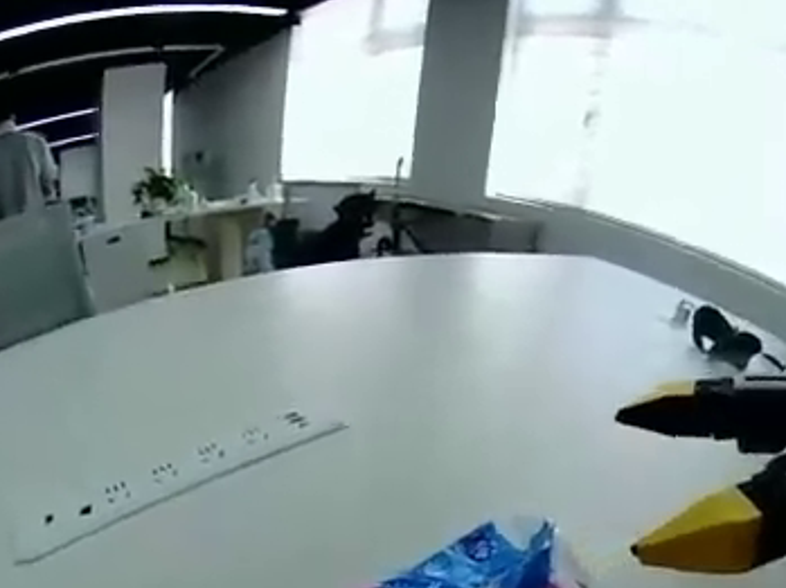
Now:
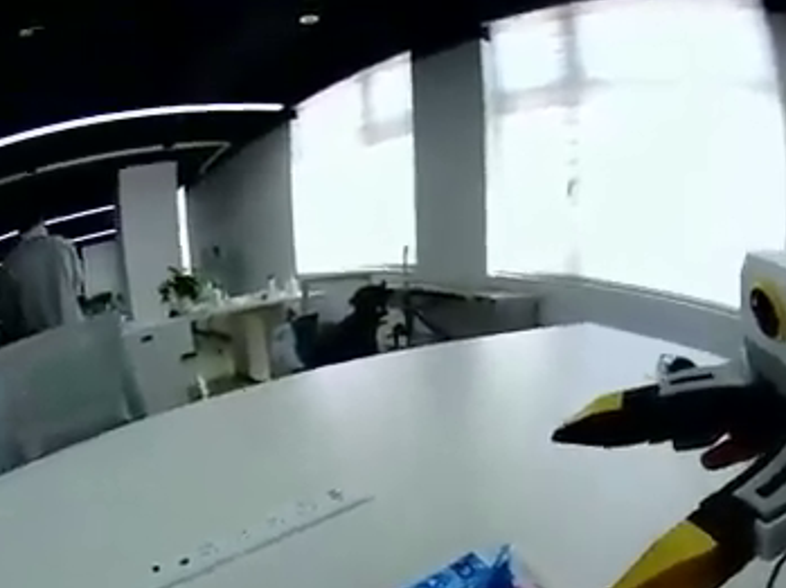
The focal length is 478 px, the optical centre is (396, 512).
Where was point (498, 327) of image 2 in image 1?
[491, 247]
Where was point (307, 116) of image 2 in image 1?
[311, 22]
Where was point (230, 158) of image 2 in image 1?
[224, 63]
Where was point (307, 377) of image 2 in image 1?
[280, 277]
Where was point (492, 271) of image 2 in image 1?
[490, 192]
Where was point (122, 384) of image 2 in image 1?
[74, 277]
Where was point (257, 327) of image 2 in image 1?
[234, 232]
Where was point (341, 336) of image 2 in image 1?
[322, 245]
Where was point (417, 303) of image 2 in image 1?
[406, 217]
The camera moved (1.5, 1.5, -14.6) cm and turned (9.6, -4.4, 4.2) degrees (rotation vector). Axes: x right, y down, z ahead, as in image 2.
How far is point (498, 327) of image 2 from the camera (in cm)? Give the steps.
In image 1: (491, 247)
Lens distortion: too large to triangulate
Depth by eye ~ 229.5 cm
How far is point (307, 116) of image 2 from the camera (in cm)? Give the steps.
In image 1: (311, 22)
Lens distortion: too large to triangulate
Depth by eye ~ 311.8 cm
